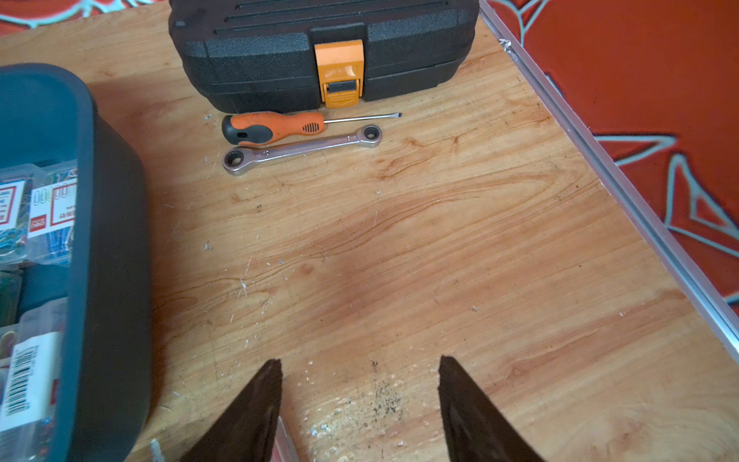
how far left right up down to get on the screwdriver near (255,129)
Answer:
Left: 9.0 centimeters, up: 5.9 centimeters
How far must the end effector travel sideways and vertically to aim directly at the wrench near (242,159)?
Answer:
Left: 10.4 centimeters, up: 3.6 centimeters
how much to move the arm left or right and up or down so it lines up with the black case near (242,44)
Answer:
Left: 8.7 centimeters, up: 11.4 centimeters
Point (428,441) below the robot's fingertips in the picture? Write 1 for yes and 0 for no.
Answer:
1
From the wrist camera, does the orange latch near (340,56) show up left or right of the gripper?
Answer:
Left
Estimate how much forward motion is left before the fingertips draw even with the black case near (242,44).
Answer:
15.6 centimeters
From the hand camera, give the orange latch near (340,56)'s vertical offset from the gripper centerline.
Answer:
Up: 10.7 centimeters
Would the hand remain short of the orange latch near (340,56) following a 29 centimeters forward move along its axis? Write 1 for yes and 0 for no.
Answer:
0
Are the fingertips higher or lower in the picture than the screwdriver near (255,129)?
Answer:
Lower
